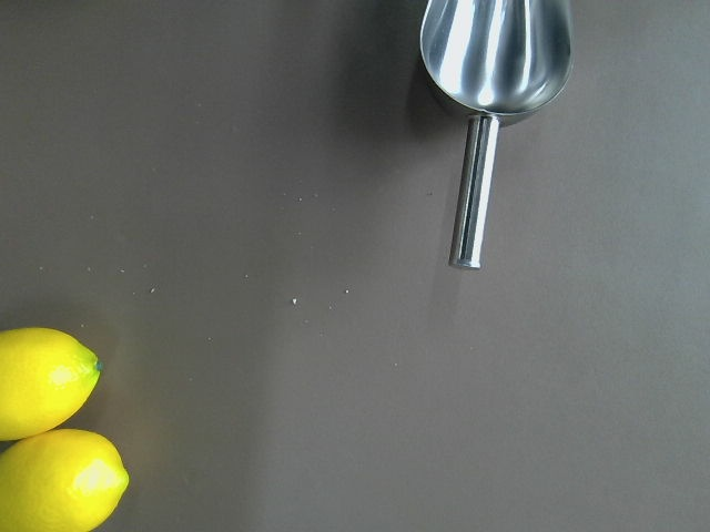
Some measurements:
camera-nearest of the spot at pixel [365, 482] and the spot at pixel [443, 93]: the spot at pixel [443, 93]
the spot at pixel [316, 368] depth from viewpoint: 359 mm
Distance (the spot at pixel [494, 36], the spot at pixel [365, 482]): 318 mm
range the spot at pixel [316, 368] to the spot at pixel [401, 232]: 112 mm
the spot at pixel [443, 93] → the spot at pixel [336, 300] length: 153 mm
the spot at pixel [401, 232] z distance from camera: 360 mm
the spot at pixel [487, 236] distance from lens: 362 mm
